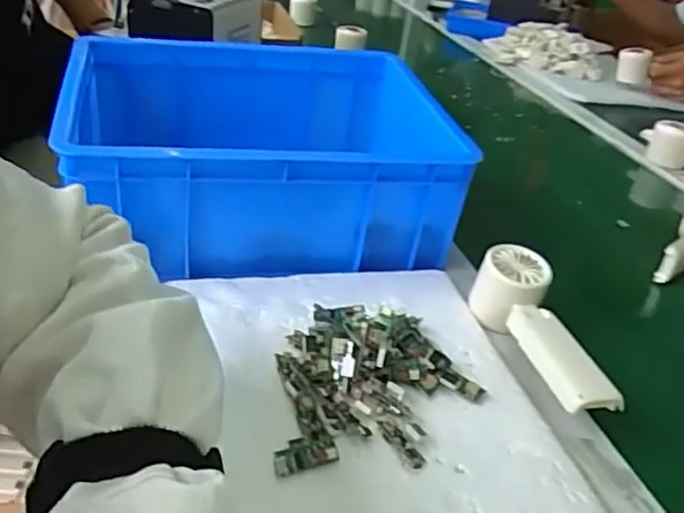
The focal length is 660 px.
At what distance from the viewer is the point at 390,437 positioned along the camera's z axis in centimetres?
41.1

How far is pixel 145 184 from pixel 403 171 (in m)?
0.20

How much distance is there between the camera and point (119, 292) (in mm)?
308

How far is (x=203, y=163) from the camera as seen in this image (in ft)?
1.61

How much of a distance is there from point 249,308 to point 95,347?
25.1 centimetres

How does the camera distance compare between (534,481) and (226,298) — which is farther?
(226,298)

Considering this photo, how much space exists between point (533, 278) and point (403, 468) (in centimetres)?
20.3

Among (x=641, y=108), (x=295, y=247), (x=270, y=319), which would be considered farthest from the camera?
(x=641, y=108)

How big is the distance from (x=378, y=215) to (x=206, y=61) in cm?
27.5

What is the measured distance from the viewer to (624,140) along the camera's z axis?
997 millimetres

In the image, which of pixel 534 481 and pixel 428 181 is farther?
pixel 428 181

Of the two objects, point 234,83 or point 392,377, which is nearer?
point 392,377

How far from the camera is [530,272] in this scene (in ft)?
1.73

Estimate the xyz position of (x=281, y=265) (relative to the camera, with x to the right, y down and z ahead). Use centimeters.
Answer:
(-5.3, 0.8, 57.4)

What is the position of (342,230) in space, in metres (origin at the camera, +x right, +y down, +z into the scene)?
(0.000, -0.022, 0.562)

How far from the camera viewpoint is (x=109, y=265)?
0.31 m

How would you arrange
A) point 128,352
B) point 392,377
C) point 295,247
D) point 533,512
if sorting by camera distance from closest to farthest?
point 128,352
point 533,512
point 392,377
point 295,247

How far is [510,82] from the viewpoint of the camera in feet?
4.30

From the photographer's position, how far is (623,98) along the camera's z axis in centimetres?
121.7

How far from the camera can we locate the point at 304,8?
1.38 metres

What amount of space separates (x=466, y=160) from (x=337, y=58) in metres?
0.26

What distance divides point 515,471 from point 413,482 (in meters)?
0.07

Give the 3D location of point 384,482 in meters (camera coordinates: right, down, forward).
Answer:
(0.025, 0.133, 0.388)
